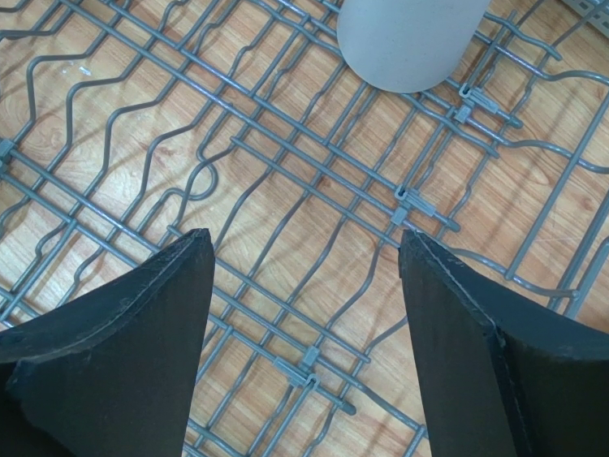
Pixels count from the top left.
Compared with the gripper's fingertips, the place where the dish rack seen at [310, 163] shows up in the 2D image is higher.
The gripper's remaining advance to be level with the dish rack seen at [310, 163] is 0.147 metres.
